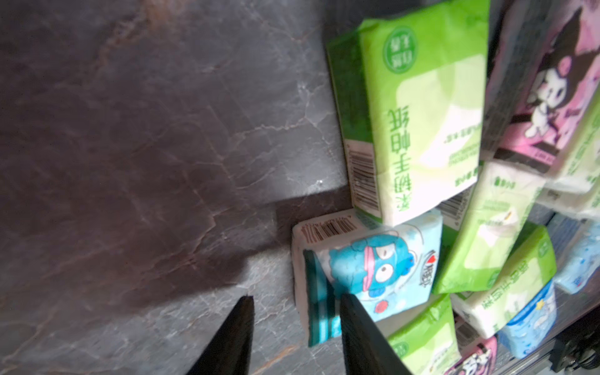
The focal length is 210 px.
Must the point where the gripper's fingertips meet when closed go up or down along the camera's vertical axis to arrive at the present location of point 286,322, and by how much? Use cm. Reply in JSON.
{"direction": "down", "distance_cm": 2.5}

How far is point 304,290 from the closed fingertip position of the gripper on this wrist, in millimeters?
7

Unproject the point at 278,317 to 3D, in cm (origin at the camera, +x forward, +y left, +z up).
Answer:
(12.1, 1.1, -7.1)

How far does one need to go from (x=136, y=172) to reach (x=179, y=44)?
45 millimetres

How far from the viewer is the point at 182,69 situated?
74 mm

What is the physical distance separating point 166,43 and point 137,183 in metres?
0.05

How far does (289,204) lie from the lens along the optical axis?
102 mm

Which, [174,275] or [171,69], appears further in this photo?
[174,275]

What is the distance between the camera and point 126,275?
88mm

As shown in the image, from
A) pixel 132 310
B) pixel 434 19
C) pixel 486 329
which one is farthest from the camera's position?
pixel 486 329

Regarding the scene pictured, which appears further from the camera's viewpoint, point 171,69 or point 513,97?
point 513,97

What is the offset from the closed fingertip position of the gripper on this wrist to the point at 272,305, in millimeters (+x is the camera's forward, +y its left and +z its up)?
(22, 14, -12)

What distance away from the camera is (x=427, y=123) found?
7.9cm

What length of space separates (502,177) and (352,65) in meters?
0.09

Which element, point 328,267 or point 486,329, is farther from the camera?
point 486,329

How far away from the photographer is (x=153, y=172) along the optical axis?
0.08m

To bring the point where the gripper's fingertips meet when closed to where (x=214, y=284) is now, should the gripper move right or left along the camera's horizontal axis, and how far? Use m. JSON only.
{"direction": "left", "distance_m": 0.040}

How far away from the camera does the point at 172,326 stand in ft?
0.33

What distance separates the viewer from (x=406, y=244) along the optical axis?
0.10 metres

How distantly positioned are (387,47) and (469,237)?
0.10 meters

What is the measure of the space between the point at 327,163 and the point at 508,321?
18.0 centimetres

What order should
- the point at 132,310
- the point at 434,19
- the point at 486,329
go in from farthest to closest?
the point at 486,329 → the point at 132,310 → the point at 434,19

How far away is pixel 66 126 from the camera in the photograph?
0.07m

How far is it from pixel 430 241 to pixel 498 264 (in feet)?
0.22

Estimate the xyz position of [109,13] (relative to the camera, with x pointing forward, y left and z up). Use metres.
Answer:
(0.064, 0.057, 0.049)

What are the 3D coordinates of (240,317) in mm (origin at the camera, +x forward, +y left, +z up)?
(78, 21, -46)

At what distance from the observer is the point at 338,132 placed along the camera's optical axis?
9.9 centimetres
